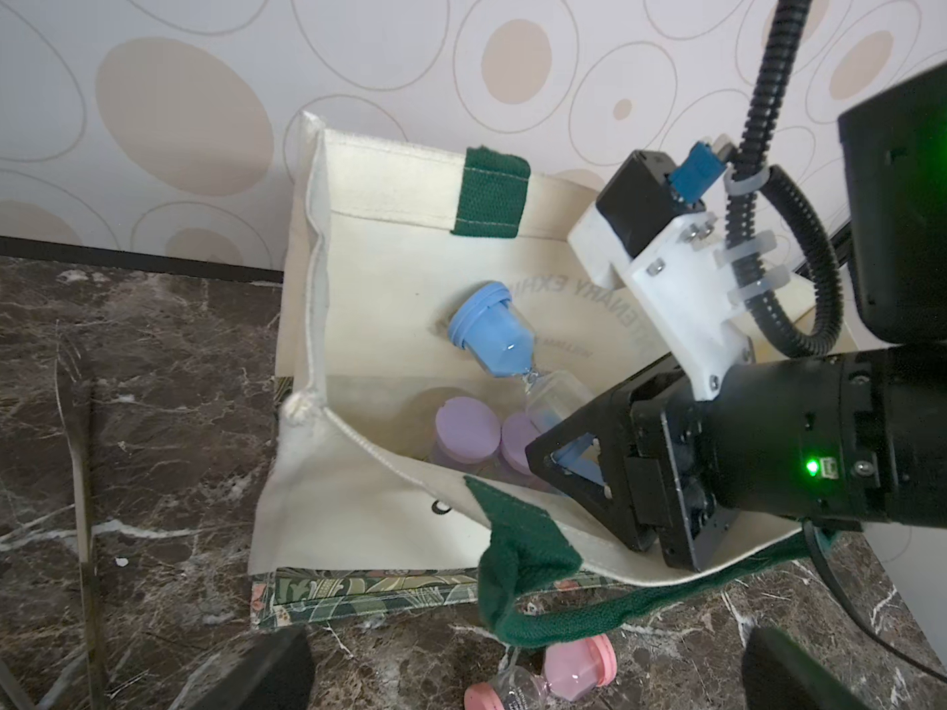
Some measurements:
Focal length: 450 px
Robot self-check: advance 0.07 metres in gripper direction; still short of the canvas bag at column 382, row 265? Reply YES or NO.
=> YES
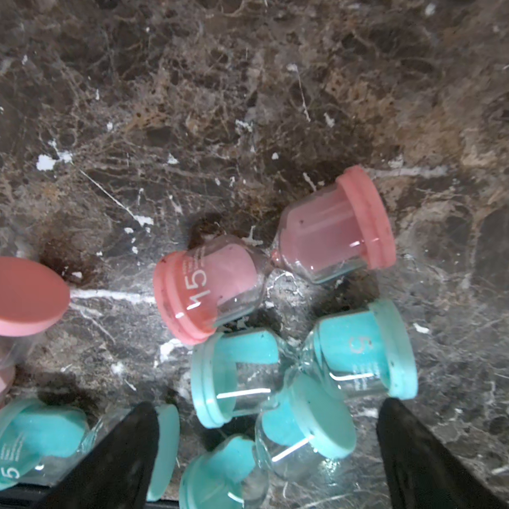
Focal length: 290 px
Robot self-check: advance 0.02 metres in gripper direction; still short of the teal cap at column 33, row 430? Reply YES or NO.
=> YES
